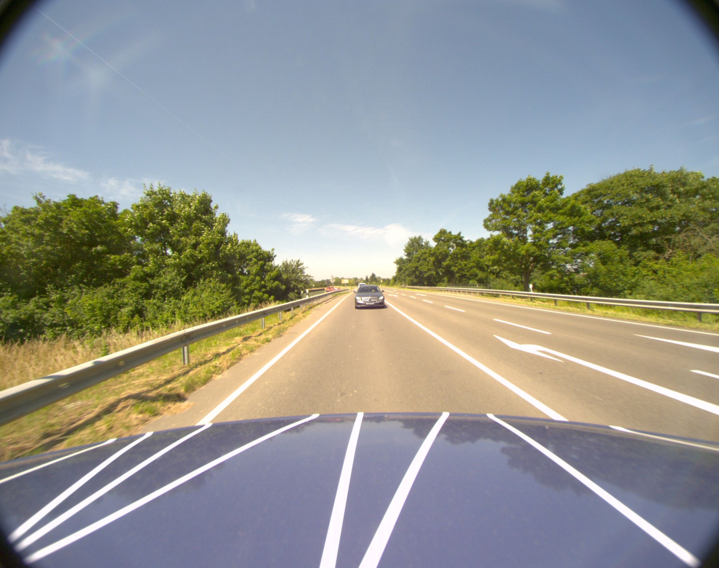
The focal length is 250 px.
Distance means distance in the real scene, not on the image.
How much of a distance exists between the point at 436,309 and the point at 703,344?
30.9 ft

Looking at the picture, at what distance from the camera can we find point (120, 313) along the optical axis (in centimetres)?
1101

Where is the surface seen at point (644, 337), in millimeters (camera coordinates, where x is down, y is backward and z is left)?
(1384, -6916, -7770)

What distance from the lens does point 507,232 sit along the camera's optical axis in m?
21.0

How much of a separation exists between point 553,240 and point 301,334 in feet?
71.2

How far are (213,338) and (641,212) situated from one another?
2437cm

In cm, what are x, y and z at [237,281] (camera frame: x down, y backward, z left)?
(-35, -1851, 902)

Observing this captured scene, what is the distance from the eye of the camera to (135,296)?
39.2 ft

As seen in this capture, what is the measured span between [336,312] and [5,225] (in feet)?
55.8

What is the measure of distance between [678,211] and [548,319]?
48.6ft

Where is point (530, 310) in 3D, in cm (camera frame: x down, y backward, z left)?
(125, -1330, -893)

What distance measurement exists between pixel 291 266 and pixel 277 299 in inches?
214

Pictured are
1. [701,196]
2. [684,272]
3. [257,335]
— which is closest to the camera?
[257,335]

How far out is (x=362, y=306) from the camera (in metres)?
18.1

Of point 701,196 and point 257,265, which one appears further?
point 257,265

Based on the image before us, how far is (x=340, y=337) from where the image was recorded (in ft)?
26.1

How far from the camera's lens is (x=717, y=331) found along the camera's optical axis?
7055 millimetres

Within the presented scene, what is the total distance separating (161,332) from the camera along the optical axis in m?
10.6

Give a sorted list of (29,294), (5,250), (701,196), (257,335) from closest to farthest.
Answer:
1. (257,335)
2. (5,250)
3. (29,294)
4. (701,196)

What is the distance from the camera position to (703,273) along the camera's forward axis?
1105cm

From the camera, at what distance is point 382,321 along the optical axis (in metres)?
10.8

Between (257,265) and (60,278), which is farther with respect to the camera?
(257,265)

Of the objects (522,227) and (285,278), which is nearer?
(522,227)
